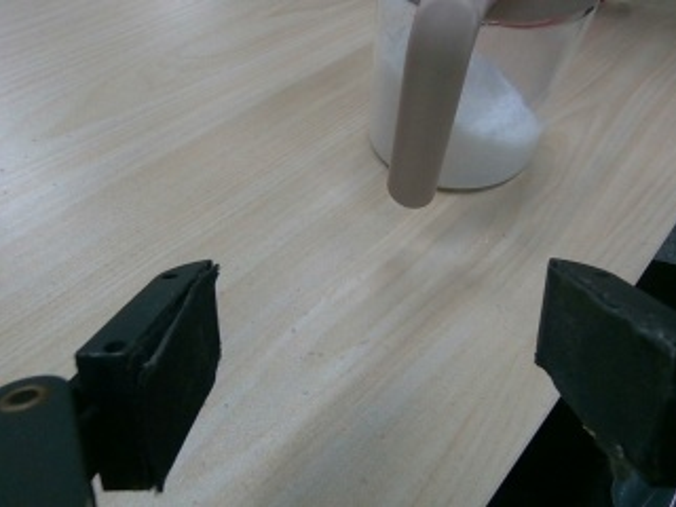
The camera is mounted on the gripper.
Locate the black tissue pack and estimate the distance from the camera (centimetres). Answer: Not found
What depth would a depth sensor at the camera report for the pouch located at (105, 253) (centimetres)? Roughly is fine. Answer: Not in frame
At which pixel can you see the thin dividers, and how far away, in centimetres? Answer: Not in the image
